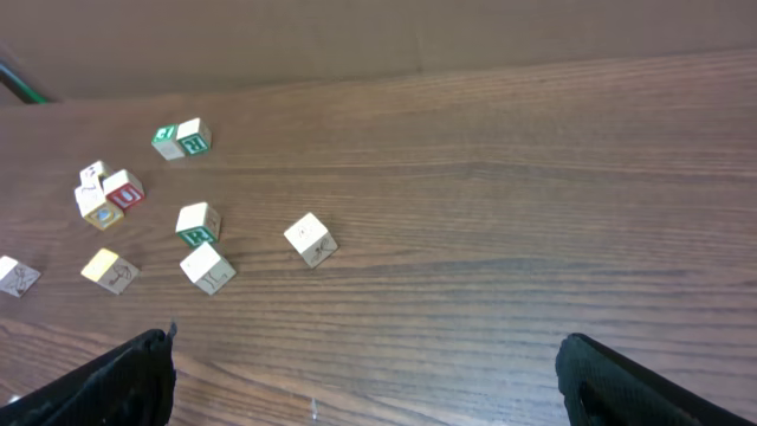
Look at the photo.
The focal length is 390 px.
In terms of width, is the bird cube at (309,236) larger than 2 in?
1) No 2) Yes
1)
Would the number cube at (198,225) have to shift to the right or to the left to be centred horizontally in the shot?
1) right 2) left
1)
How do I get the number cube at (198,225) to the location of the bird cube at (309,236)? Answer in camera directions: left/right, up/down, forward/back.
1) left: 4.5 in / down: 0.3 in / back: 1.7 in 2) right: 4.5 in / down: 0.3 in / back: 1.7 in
2)
